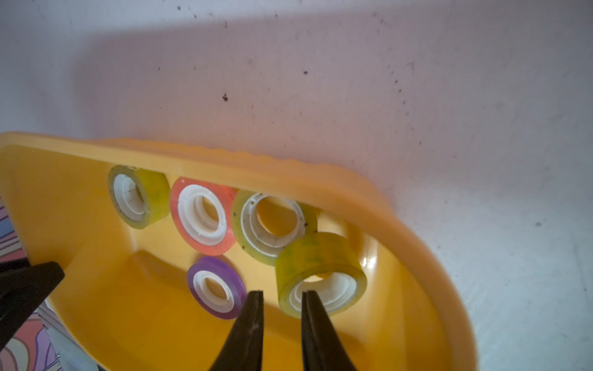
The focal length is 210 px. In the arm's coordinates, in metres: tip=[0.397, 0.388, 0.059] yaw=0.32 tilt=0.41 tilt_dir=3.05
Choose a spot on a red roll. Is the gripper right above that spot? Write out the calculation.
Red roll: pixel (207, 233)
Going straight down, the gripper lands at: (297, 287)
Offset right in the picture ≈ -0.075 m
Offset up in the picture ≈ 0.002 m
Picture right, in the arm's axes = (cos(yaw), sin(yaw)) = (cos(0.32), sin(0.32)) = (0.949, 0.315)
Picture up, in the arm's axes = (-sin(yaw), cos(yaw)) = (-0.315, 0.949)
Move = offset right × picture right + offset up × picture up = -0.075 × (0.949, 0.315) + 0.002 × (-0.315, 0.949) = (-0.072, -0.022) m
Goal = tip + move = (0.397, 0.388) + (-0.072, -0.022) = (0.325, 0.366) m
Distance to move = √((-0.072)² + (-0.022)²) = 0.075 m
Lined up (within 0.02 m)? 0.075 ≥ 0.02, so no
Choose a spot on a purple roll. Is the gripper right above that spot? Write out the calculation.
Purple roll: pixel (211, 268)
Going straight down, the gripper lands at: (297, 287)
Offset right in the picture ≈ -0.084 m
Offset up in the picture ≈ -0.034 m (as if seen from straight overhead; perspective puts the point's pixel above the landing spot)
Picture right, in the arm's axes = (cos(yaw), sin(yaw)) = (cos(0.32), sin(0.32)) = (0.949, 0.315)
Picture up, in the arm's axes = (-sin(yaw), cos(yaw)) = (-0.315, 0.949)
Move = offset right × picture right + offset up × picture up = -0.084 × (0.949, 0.315) + (-0.034) × (-0.315, 0.949) = (-0.069, -0.059) m
Goal = tip + move = (0.397, 0.388) + (-0.069, -0.059) = (0.328, 0.329) m
Distance to move = √((-0.069)² + (-0.059)²) = 0.091 m
Lined up (within 0.02 m)? 0.091 ≥ 0.02, so no
